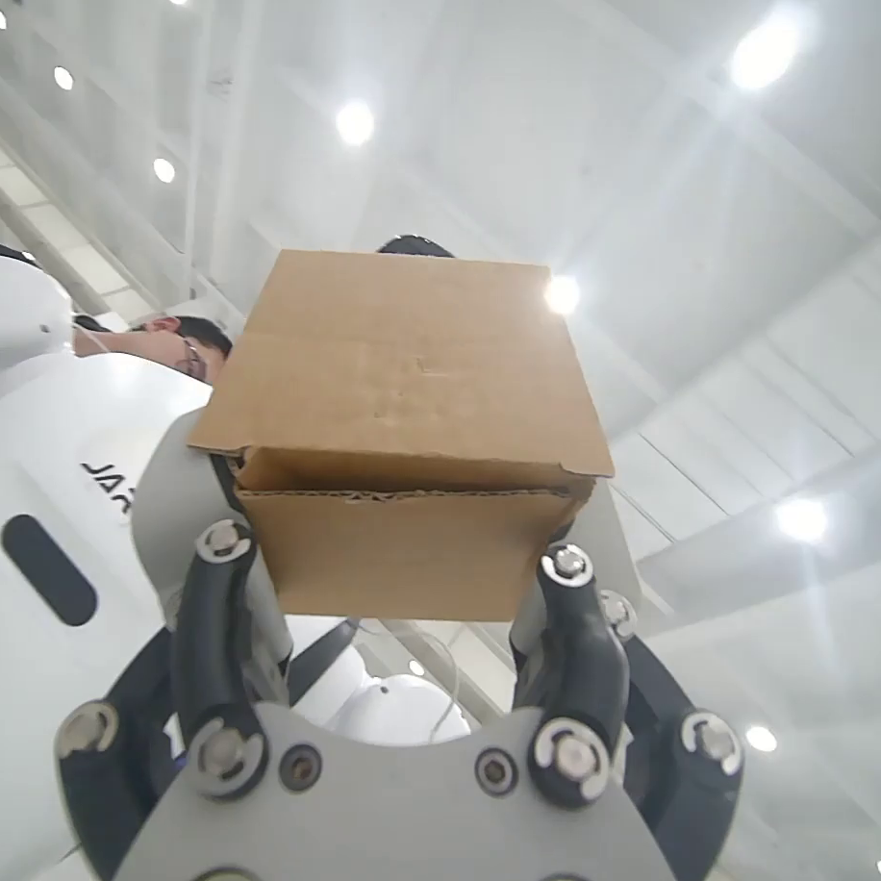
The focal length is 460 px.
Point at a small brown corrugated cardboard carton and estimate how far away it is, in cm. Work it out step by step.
Position in the image: (406, 422)
Endpoints: (195, 426), (607, 448)
Apparent span = sqrt((607 - 195)**2 + (448 - 426)**2) = 413 px
Actual span ~ 8.5 cm
Depth = focal length * actual span / apparent span = 460 * 8.5 / 413 = 9.5 cm
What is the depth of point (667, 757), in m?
0.07
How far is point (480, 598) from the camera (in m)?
0.12
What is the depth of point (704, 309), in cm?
441.0
